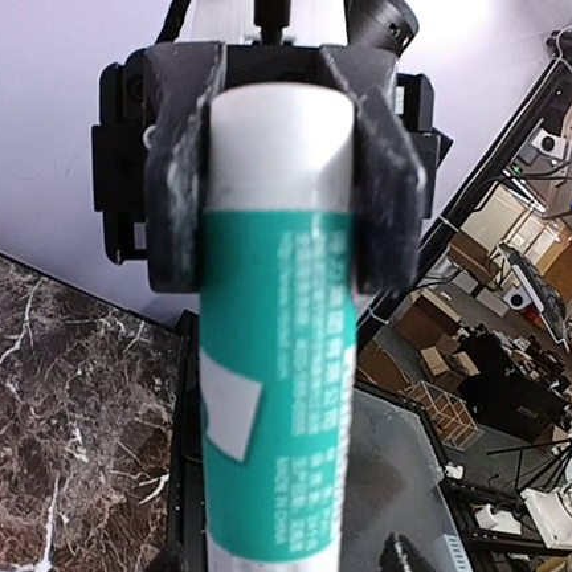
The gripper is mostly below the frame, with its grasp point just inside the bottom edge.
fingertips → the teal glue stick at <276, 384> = 5.7 cm
